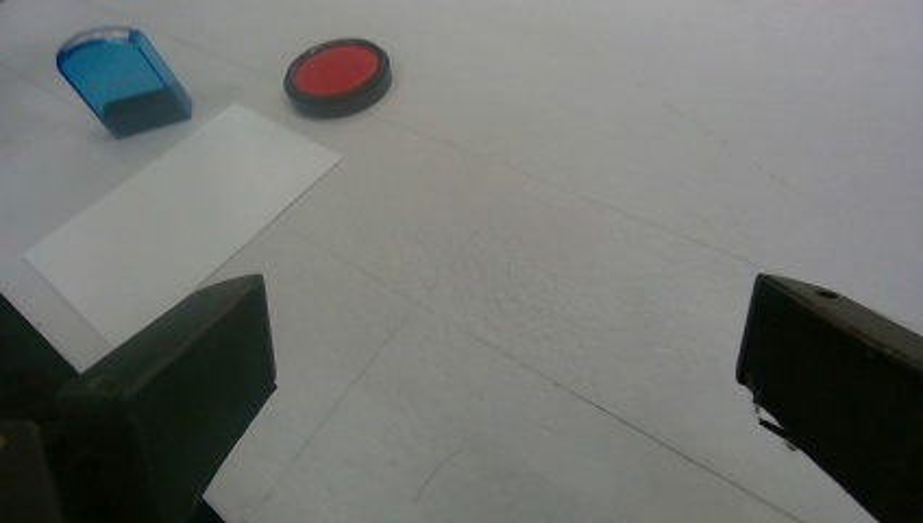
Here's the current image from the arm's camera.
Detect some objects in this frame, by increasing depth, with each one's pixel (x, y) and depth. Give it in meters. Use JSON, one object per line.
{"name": "white paper card", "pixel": [146, 245], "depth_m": 0.250}
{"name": "blue translucent plastic object", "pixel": [118, 73], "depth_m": 0.276}
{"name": "red and black disc", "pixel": [338, 77], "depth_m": 0.297}

